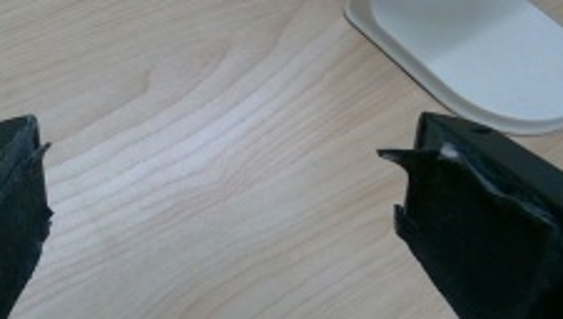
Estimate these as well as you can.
Where along the depth axis is the surface at (454, 210), counting from the camera?
=> Maybe 97 mm.
Which is at less depth: the surface at (123, 105) or the surface at (559, 315)?
=> The nearer one is the surface at (559, 315).
What's the camera depth reading for the surface at (252, 255)?
=> The depth is 233 mm.
Estimate the distance between the camera and the surface at (110, 262).
=> Somewhere near 216 mm.
Guess how far the surface at (75, 23) is from the lens.
=> It's about 283 mm away.
distance from camera to the surface at (412, 63)?
=> Roughly 312 mm from the viewpoint.
What is the direct line distance between the surface at (110, 262) and the surface at (412, 63)?
=> 195 mm or so.
